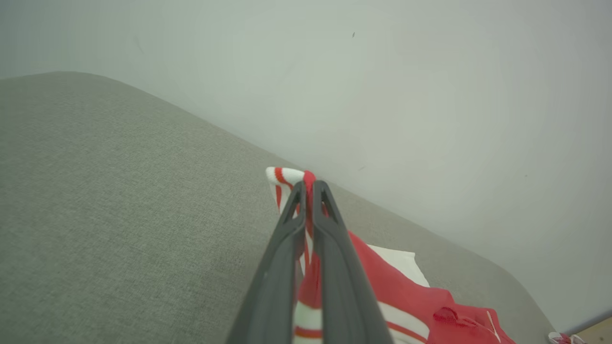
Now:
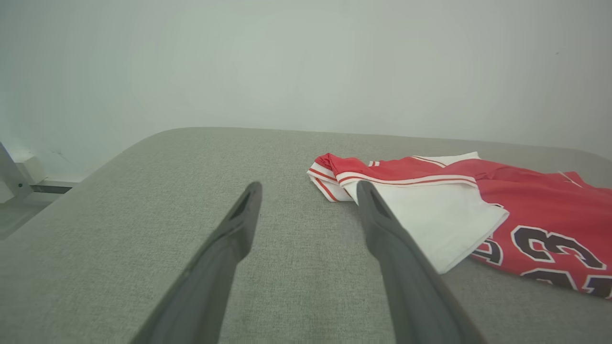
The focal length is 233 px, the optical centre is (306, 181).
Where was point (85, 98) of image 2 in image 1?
out of view
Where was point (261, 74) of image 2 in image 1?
[236, 61]
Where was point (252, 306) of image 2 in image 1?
out of view
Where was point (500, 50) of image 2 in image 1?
[477, 150]
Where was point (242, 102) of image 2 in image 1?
[203, 81]
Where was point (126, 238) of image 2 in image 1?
out of view
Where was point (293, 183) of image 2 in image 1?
[185, 227]
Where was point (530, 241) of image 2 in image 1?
out of view
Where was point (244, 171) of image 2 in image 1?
[130, 183]
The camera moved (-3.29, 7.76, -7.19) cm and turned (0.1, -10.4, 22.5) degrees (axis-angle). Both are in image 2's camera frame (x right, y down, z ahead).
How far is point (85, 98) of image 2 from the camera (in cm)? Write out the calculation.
Same point in image 1: out of view, so can't triangulate
Depth by eye ≈ 63.8 cm
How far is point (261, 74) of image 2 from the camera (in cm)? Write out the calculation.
Same point in image 1: (236, 61)
Lens distortion: small
Without the rotation = (236, 61) rotated by (-0.1, 10.4, -22.5) degrees = (241, 94)
Parallax in x = 241 - 261 = -20 px
Pixels from centre = 241 - 306 = -65 px
Depth = (focal length * move right - pixels from centre * move ahead) / parallax = (233 * (-3.29) - (-65) * (-7.19)) / (-20) = (-766.57 - 467.35) / (-20) = -1233.92 / (-20) = 61.7 cm
